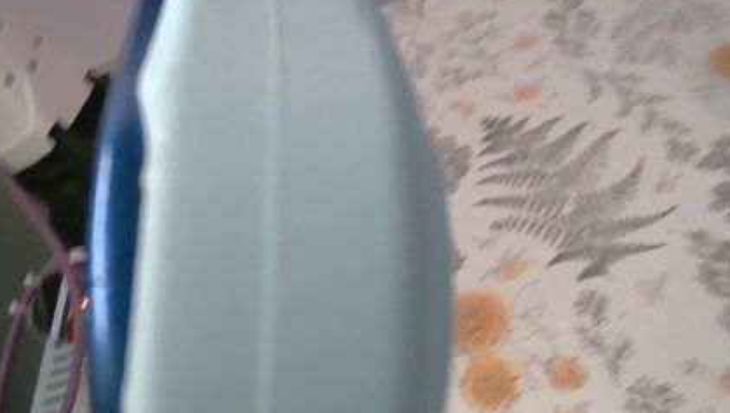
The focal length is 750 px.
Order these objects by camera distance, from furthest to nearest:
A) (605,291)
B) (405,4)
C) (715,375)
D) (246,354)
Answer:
(405,4) → (605,291) → (715,375) → (246,354)

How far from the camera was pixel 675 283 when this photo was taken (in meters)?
0.428

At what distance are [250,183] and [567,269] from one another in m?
0.417

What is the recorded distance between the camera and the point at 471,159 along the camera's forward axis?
0.527 metres

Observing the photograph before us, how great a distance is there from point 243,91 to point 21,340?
534mm

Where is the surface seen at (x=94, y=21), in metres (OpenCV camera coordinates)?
(-0.275, -0.189, 0.724)

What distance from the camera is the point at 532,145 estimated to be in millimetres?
521

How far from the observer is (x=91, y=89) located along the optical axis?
42.3 centimetres

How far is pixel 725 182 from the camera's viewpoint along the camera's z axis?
0.462 m

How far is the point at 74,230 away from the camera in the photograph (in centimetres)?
43.5

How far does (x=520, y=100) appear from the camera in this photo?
554 mm

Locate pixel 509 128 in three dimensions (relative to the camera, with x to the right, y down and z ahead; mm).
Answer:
(96, -54, 538)

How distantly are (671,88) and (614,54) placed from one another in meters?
0.053

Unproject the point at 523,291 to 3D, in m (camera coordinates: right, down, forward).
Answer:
(0.086, 0.048, 0.447)

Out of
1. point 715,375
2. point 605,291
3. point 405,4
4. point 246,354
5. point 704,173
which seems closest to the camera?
point 246,354

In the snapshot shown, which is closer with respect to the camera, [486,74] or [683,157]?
[683,157]

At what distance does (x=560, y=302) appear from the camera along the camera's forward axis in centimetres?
43.7

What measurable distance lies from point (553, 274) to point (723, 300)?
0.082 meters

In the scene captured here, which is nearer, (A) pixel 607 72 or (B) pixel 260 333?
(B) pixel 260 333

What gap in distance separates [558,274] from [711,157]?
11.7 cm

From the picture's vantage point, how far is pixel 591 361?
0.408m

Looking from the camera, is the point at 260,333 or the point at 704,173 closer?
the point at 260,333
